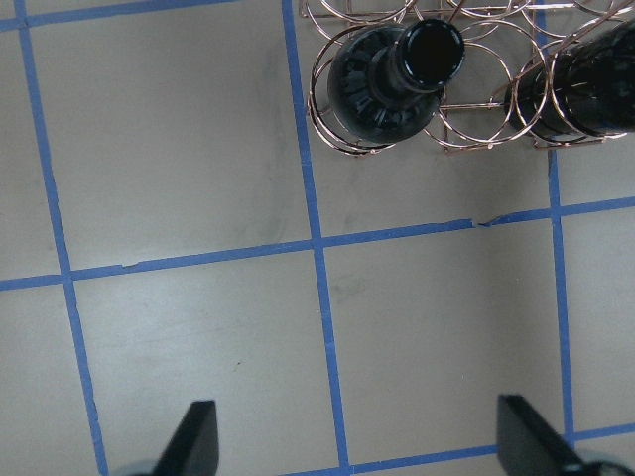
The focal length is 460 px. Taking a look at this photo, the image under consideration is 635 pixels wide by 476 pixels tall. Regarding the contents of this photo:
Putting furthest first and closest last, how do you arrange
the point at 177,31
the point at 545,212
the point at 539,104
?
the point at 545,212 > the point at 177,31 > the point at 539,104

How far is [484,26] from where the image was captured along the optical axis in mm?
431

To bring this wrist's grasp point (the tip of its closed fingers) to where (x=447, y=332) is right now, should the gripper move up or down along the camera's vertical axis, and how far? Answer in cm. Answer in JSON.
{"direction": "down", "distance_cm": 3.8}

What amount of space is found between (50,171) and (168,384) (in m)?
0.235

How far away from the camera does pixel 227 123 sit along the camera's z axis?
43.3 cm

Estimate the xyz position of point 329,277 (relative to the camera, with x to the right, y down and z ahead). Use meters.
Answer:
(0.006, 0.042, 0.452)

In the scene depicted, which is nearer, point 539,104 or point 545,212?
point 539,104

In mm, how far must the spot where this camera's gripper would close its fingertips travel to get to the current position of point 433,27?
149

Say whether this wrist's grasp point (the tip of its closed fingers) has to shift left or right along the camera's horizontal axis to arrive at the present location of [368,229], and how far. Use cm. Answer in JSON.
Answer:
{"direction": "right", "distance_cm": 3.3}

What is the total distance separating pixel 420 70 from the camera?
18.8 centimetres

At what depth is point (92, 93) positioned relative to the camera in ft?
1.397

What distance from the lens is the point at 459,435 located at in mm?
475

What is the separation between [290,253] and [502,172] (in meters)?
0.222

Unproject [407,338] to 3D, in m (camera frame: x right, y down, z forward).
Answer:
(0.084, 0.104, 0.461)

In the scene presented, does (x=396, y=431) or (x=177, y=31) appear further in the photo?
(x=396, y=431)

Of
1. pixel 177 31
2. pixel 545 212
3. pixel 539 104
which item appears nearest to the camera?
pixel 539 104

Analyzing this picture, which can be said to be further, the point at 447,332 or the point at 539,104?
the point at 447,332

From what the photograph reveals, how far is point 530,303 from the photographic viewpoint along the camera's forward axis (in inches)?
18.19

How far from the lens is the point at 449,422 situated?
0.473 metres

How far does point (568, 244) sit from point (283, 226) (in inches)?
11.17

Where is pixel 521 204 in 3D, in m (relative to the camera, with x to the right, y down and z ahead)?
(0.195, -0.030, 0.451)

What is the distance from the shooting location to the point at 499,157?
17.51 inches

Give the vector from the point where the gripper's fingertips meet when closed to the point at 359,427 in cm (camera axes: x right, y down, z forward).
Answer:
(2.6, 13.8, 31.0)

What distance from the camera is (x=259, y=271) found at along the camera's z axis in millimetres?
449

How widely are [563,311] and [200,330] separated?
365 mm

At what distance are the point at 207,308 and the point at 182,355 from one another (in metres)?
0.054

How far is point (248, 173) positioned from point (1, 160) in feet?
0.762
